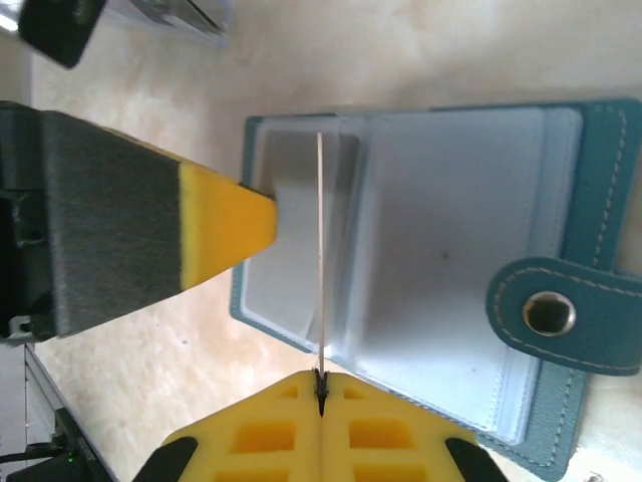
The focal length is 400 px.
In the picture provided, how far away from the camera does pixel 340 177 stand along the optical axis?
0.153 meters

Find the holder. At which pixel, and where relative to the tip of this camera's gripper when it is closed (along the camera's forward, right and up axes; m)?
(602, 151), offset (0.005, 0.070, 0.059)

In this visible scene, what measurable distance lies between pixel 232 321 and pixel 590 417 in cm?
17.1

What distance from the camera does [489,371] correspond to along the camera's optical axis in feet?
0.388

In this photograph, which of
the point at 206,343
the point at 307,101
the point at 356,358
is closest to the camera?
the point at 356,358

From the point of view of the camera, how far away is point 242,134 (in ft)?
0.689

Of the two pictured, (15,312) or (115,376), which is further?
(115,376)

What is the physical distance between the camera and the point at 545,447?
10.9 cm

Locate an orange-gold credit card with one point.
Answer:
[320, 250]

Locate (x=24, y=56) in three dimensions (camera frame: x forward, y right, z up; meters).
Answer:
(0.559, -0.424, 0.270)

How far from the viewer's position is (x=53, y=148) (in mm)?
95

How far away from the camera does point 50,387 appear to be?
1.726 feet

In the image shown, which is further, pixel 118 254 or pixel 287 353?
pixel 287 353

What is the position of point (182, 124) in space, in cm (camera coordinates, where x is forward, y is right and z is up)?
(25.3, -9.0, 7.8)

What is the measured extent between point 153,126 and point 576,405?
0.945ft

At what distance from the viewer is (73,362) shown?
44.4 centimetres

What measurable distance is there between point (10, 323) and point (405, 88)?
5.69 inches

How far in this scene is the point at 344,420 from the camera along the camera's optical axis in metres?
0.069

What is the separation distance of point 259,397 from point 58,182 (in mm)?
72
